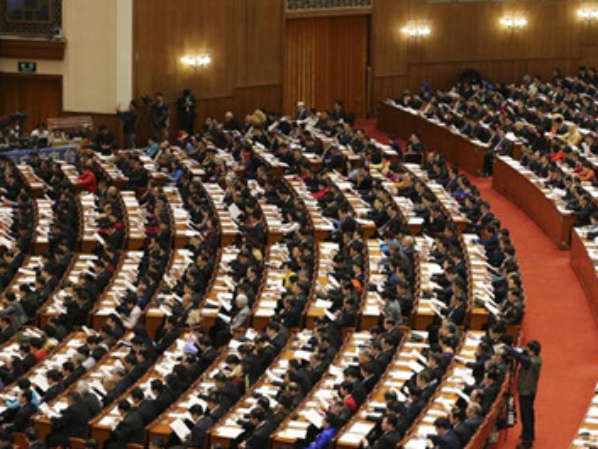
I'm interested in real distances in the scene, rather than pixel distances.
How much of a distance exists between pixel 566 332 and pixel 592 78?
16.2 metres

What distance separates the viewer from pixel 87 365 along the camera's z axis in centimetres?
2272

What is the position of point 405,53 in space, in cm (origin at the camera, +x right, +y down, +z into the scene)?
(233, -373, 4143)

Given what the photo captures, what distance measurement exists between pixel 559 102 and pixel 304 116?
5272 millimetres

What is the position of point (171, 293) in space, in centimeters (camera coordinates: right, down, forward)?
(-171, 93, 2552)

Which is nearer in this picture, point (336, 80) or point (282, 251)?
point (282, 251)

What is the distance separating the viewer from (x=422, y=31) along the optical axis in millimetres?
41490

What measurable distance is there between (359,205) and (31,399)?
31.4 feet

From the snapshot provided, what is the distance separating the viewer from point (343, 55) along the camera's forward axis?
41.1 m

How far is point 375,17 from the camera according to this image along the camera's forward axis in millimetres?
40807

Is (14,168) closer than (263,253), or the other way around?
(263,253)

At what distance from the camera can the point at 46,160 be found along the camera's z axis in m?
33.5

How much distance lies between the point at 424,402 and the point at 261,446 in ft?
6.35

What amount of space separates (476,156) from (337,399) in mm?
14942

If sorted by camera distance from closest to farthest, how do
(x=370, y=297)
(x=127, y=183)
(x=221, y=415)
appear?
(x=221, y=415), (x=370, y=297), (x=127, y=183)

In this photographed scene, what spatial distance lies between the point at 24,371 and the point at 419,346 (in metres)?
4.73

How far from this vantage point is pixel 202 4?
38.0 metres

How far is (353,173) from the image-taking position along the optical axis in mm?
31988

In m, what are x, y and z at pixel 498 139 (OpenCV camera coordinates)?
(3.66, -1.55, 34.81)

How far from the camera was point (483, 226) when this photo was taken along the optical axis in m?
28.3

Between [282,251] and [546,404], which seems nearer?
[546,404]

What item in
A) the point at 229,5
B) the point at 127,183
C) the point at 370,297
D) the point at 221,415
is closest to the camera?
the point at 221,415

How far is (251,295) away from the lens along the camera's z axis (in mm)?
24965
